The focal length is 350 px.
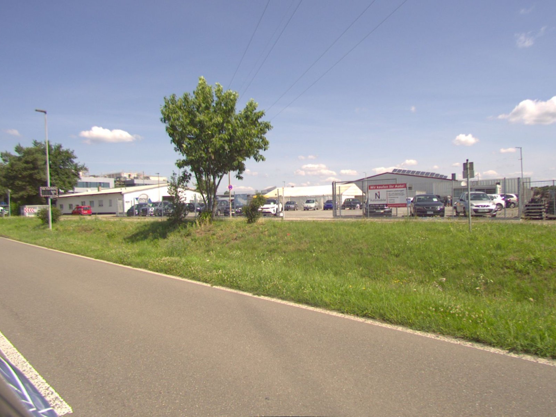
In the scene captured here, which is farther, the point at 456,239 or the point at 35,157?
the point at 35,157

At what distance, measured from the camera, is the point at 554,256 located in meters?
6.39

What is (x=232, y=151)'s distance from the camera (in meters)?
15.1

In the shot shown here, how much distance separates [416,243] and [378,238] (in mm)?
1165

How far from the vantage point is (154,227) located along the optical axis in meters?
18.0

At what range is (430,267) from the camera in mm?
7405

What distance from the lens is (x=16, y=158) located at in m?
53.2

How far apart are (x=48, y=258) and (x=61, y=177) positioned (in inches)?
2319

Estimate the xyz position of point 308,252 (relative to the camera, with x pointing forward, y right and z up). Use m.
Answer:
(9.89, 0.87, -1.23)

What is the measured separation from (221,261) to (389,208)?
1392 centimetres

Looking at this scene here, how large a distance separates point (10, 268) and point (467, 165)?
42.3ft

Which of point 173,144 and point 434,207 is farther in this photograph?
point 434,207

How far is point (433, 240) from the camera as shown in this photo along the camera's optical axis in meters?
8.44

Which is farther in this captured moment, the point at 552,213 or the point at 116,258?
the point at 552,213

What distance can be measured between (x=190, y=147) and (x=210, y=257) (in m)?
5.37

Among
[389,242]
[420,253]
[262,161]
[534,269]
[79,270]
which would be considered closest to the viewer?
[534,269]

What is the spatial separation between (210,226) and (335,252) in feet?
25.4

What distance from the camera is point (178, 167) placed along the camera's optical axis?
1454 cm

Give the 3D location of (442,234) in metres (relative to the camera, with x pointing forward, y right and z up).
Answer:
(8.75, 4.24, -0.66)

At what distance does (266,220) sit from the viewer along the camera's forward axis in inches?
586

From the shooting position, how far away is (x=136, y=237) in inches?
694

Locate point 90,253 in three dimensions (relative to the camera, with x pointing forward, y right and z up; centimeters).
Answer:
(1265, -668, -156)

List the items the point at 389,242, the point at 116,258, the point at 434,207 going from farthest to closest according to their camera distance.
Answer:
the point at 434,207 → the point at 116,258 → the point at 389,242
